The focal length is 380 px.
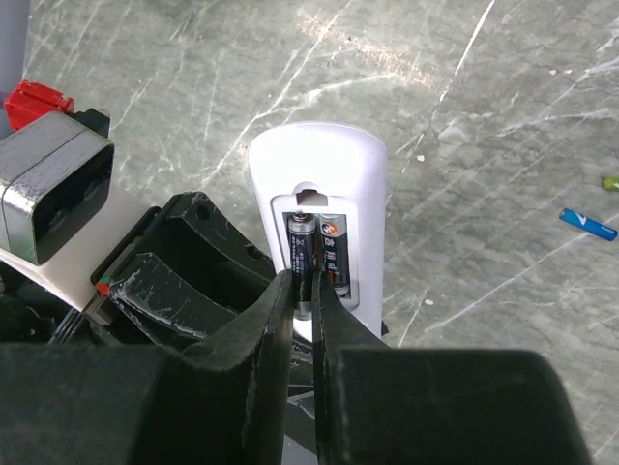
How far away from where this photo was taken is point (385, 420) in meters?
0.03

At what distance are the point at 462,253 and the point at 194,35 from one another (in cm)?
35.6

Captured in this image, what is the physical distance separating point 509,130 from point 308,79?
190mm

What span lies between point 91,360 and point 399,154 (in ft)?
1.15

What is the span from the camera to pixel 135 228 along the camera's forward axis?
17.7 cm

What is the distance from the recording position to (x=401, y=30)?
0.33 m

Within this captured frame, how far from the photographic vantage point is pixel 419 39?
331 millimetres

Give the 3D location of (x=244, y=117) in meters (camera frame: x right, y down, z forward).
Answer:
(-0.077, -0.120, 0.405)

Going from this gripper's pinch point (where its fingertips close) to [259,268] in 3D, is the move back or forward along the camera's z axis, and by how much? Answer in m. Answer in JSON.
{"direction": "forward", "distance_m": 0.042}

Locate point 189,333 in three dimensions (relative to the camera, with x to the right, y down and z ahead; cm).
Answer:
(-5.3, 4.3, 15.9)

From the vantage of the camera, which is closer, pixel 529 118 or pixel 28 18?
pixel 529 118

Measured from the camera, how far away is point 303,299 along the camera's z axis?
151 mm

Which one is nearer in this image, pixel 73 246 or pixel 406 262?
pixel 73 246

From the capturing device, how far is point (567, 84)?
30.2cm

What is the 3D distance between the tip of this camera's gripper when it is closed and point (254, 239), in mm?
294

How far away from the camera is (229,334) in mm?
85

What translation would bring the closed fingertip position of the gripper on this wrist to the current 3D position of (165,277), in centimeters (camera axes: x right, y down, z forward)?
(-5.8, 0.1, 0.9)

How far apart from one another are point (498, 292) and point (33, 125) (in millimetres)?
364

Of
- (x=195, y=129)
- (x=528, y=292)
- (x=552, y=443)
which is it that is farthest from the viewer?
(x=195, y=129)

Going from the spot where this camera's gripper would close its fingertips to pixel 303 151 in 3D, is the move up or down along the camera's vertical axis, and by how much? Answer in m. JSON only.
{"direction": "up", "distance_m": 0.043}

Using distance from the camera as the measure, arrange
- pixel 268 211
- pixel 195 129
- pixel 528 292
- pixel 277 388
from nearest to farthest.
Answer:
pixel 277 388
pixel 268 211
pixel 528 292
pixel 195 129

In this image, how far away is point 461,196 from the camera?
34.8 centimetres

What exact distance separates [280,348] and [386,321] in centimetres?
30.9

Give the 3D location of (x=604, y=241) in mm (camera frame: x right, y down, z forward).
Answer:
(242, 9, 317)

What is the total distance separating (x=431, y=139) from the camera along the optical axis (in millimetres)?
346

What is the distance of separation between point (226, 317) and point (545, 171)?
0.29m
